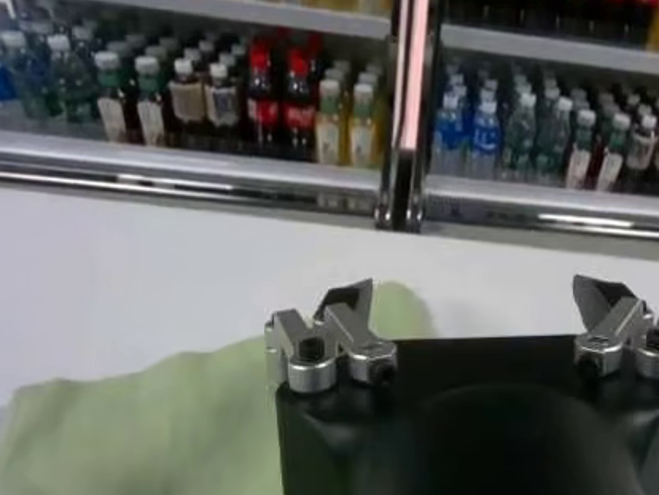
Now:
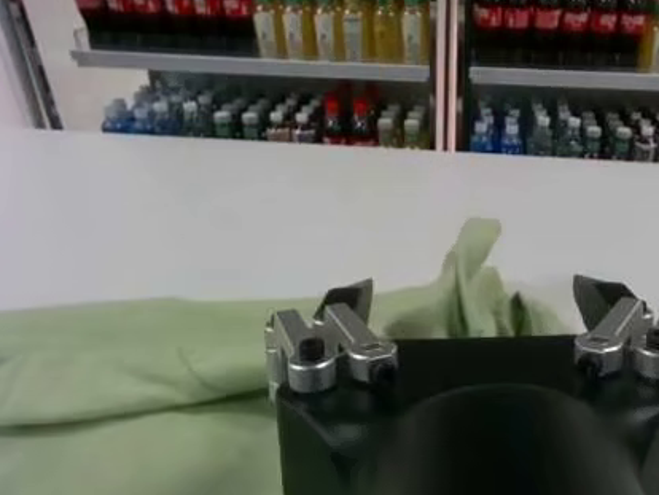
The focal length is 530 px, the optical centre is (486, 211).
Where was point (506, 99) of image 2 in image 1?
[482, 64]
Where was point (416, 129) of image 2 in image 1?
[369, 97]
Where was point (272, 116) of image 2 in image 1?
[178, 66]
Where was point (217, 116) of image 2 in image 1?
[100, 59]
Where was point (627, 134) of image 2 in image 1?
[625, 124]
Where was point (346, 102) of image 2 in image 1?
[279, 53]
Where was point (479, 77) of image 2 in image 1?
[453, 38]
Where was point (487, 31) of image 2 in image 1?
out of view
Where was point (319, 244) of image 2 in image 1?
out of view
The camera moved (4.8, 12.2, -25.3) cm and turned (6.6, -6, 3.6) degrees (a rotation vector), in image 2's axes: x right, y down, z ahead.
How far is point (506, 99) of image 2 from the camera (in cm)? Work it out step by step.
Match in image 1: (482, 64)
Lens distortion: small
Without the rotation = (482, 64) rotated by (-6.6, 6, -3.6) degrees = (530, 126)
Parallax in y = 126 − 99 = 27 px
Pixels from centre = 126 − 211 = -85 px
Depth = (focal length × move down − pixels from centre × move ahead) ÷ parallax = (530 × 12.2 − (-85) × (-25.3)) ÷ 27 = (6466 − 2150.5) ÷ 27 = 4315.5 ÷ 27 = 159.8 cm
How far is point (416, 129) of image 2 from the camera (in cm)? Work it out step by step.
Match in image 1: (369, 97)
Lens distortion: small
Without the rotation = (369, 97) rotated by (-6.6, 6, -3.6) degrees = (423, 167)
Parallax in y = 167 − 129 = 38 px
Pixels from centre = 167 − 211 = -44 px
Depth = (focal length × move down − pixels from centre × move ahead) ÷ parallax = (530 × 12.2 − (-44) × (-25.3)) ÷ 38 = (6466 − 1113.2) ÷ 38 = 5352.8 ÷ 38 = 140.9 cm
